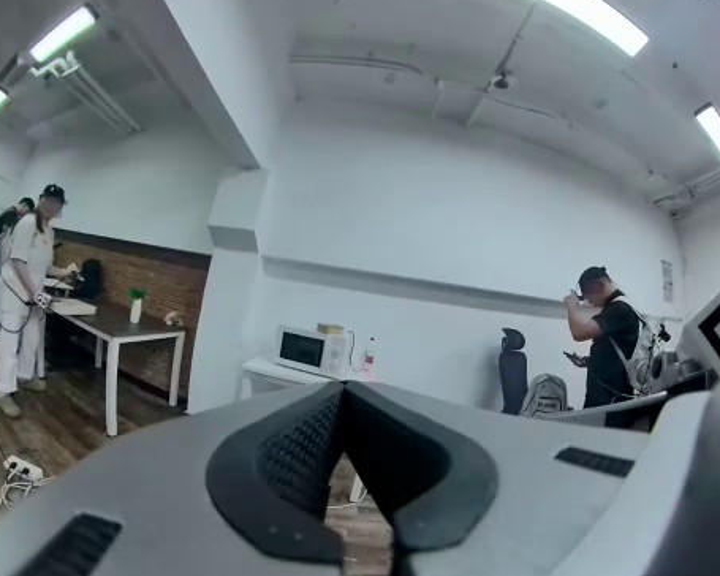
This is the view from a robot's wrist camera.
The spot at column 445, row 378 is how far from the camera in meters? About 1.87 m
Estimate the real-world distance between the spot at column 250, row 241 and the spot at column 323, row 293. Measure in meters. About 0.70 m
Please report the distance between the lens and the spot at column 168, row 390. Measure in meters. About 1.77 m
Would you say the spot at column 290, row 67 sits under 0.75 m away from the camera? Nope
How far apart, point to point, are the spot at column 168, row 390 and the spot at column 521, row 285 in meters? About 3.26 m
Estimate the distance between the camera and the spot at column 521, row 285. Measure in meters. About 1.80 m
